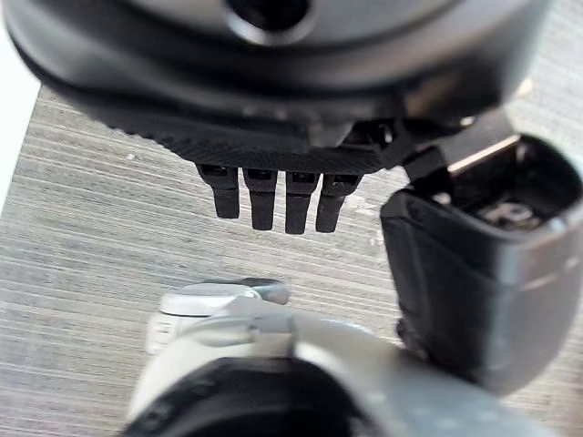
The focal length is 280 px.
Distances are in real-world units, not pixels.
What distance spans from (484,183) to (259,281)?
1.582 feet

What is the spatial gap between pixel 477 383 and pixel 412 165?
2.25 inches

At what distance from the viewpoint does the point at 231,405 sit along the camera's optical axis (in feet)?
0.266

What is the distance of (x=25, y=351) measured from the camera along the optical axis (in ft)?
1.575

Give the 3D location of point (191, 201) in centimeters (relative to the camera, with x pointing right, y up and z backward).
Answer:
(-20.7, 5.0, -51.1)

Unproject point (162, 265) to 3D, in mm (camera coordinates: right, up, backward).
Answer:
(-256, -66, -502)

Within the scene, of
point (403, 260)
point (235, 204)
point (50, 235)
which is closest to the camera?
point (403, 260)

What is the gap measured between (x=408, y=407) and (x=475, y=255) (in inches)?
1.52

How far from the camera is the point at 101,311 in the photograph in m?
0.495

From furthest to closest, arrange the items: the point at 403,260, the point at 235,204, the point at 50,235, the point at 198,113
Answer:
the point at 50,235
the point at 235,204
the point at 403,260
the point at 198,113

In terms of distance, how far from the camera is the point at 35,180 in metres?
0.470

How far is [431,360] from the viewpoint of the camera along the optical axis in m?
0.079

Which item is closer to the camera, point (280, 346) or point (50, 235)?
point (280, 346)

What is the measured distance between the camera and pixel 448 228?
0.059m

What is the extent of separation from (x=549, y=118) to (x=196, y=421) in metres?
0.945

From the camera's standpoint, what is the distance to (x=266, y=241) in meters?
0.543

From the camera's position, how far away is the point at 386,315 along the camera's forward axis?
1.947 ft

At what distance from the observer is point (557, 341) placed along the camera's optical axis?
0.227 ft

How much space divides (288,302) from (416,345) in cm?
49.7

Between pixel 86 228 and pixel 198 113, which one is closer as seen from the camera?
pixel 198 113

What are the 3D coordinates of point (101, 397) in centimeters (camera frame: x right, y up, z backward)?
(-36.3, -30.3, -49.4)

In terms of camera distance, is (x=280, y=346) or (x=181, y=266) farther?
(x=181, y=266)

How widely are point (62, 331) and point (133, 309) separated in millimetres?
128
